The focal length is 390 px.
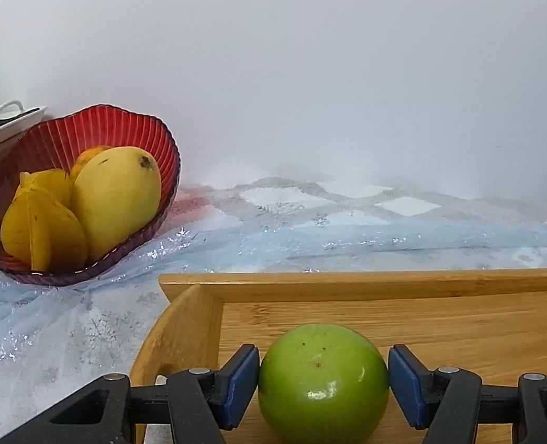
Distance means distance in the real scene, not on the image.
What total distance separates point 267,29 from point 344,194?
253mm

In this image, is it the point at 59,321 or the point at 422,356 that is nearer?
the point at 422,356

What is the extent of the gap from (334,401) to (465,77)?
0.542 meters

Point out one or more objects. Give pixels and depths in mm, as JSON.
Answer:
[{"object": "mango", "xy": [116, 200], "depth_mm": 296}, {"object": "wooden tray", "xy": [381, 283], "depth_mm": 259}]

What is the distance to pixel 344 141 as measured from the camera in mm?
556

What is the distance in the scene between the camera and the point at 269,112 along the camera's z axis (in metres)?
0.538

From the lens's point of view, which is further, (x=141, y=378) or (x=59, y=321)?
(x=59, y=321)

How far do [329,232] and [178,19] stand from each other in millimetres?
367

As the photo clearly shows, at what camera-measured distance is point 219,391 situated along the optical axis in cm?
9.8

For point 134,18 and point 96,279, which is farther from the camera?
point 134,18

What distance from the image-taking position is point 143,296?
0.282m

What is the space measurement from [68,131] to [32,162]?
0.057 metres

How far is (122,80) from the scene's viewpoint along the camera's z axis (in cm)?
51.2

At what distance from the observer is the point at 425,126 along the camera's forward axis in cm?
54.2

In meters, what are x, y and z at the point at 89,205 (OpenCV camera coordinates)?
(-0.150, -0.016, 0.293)

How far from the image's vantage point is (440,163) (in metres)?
0.567

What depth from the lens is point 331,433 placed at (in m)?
0.121

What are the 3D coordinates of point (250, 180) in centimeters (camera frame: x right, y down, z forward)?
(-3.4, -6.2, 58.0)
